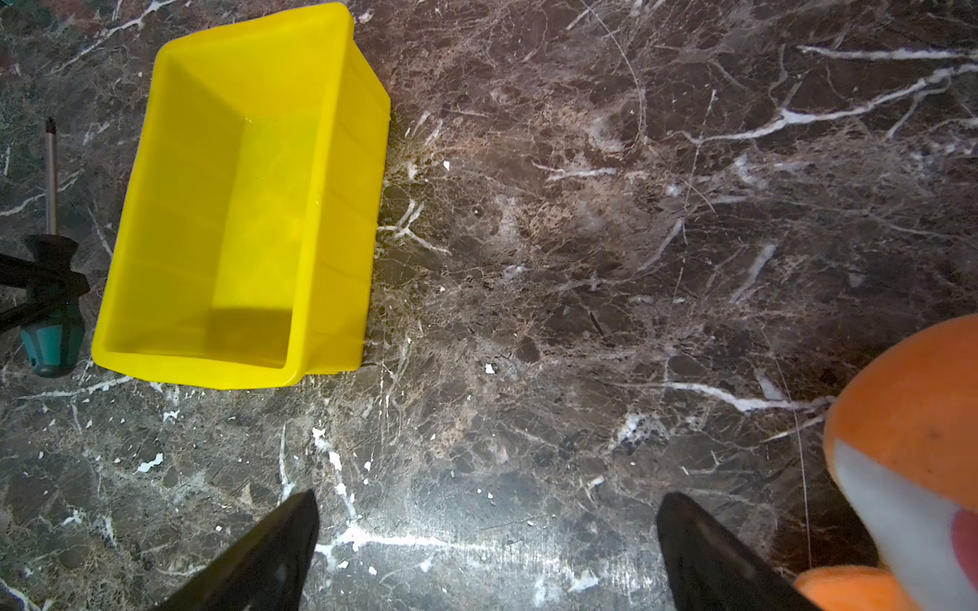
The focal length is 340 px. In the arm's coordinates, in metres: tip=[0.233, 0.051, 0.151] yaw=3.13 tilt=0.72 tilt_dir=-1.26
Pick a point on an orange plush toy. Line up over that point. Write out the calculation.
Orange plush toy: at (881, 454)
Going straight down, the gripper lands at: (537, 437)
Gap right in the image: about 0.146 m
Gap up in the image: about 0.005 m, after correcting for the viewing angle (in raw pixels, the point is below the landing spot)
Image right, in the arm's axes = (cos(yaw), sin(yaw)) = (cos(3.13), sin(3.13)) = (-1.000, 0.012)
Image up, in the arm's axes = (-sin(yaw), cos(yaw)) = (-0.012, -1.000)
Move = gap right * image right + gap up * image up = 0.146 * (-1.000, 0.012) + 0.005 * (-0.012, -1.000) = (-0.146, -0.003) m
Target = tip + move = (0.233, 0.051) + (-0.146, -0.003) = (0.087, 0.048) m
Length of the move = sqrt((-0.146)^2 + (-0.003)^2) = 0.146 m
Lined up before moving (within 0.02 m)? 0.146 >= 0.02, so no
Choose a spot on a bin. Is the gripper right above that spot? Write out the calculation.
Bin: at (236, 302)
Going straight down, the gripper lands at: (537, 437)
Gap right in the image: about -0.257 m
Gap up in the image: about 0.100 m
Image right, in the arm's axes = (cos(yaw), sin(yaw)) = (cos(3.13), sin(3.13)) = (-1.000, 0.012)
Image up, in the arm's axes = (-sin(yaw), cos(yaw)) = (-0.012, -1.000)
Move = gap right * image right + gap up * image up = -0.257 * (-1.000, 0.012) + 0.100 * (-0.012, -1.000) = (0.256, -0.103) m
Target = tip + move = (0.233, 0.051) + (0.256, -0.103) = (0.489, -0.052) m
Length of the move = sqrt(0.256^2 + (-0.103)^2) = 0.276 m
Lined up (within 0.02 m)? 0.276 >= 0.02, so no
